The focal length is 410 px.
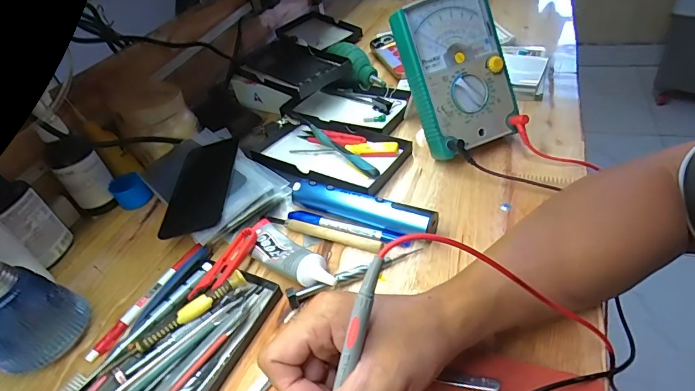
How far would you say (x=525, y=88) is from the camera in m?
0.532

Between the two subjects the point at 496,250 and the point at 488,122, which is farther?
the point at 488,122

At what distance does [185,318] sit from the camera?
334 millimetres

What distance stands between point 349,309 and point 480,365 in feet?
0.386

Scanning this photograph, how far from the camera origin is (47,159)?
0.460m

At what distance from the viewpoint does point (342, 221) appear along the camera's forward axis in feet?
1.336

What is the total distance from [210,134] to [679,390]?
118.2 centimetres

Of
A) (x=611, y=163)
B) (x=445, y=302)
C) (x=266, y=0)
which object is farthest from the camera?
(x=611, y=163)

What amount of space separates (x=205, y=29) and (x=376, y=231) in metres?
0.586

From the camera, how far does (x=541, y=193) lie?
399mm

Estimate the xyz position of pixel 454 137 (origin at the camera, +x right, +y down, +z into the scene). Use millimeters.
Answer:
(115, -63, 439)

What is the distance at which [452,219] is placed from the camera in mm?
399

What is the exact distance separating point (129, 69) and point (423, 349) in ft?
1.753

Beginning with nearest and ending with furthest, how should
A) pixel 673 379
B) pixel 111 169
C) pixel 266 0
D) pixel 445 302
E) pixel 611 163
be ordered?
pixel 445 302
pixel 111 169
pixel 266 0
pixel 673 379
pixel 611 163

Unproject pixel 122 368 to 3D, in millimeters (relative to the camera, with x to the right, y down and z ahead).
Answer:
(-175, 134, 315)

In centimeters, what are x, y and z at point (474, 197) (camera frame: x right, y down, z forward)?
(13.1, 0.2, 41.9)

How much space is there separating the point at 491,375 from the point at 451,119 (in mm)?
260

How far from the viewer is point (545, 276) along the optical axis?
0.275 m

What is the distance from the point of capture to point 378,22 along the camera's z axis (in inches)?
36.09

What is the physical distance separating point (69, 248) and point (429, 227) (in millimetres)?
401

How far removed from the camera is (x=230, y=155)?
1.697 feet

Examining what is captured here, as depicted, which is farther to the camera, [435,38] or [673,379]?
[673,379]

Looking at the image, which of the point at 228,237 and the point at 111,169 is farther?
the point at 111,169
